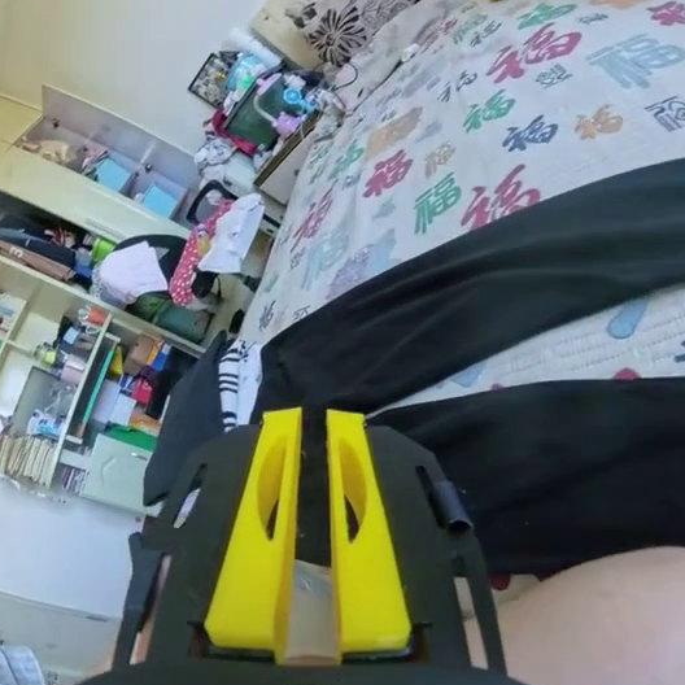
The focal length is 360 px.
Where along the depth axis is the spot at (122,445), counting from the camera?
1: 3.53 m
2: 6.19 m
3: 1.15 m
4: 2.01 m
4
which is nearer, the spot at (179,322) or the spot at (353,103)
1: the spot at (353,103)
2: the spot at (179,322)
1
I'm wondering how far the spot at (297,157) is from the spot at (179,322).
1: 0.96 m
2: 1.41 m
2
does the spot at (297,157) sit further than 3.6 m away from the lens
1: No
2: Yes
1
